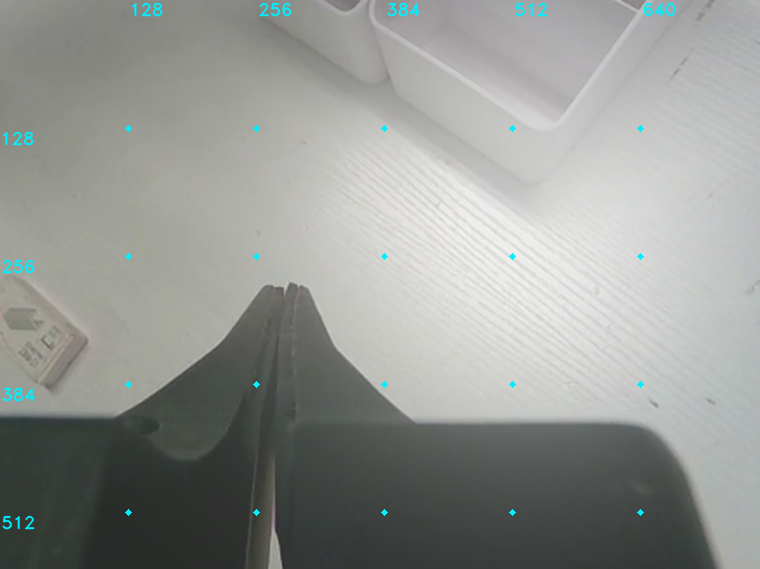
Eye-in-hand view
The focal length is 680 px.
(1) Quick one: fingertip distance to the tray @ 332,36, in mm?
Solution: 202 mm.
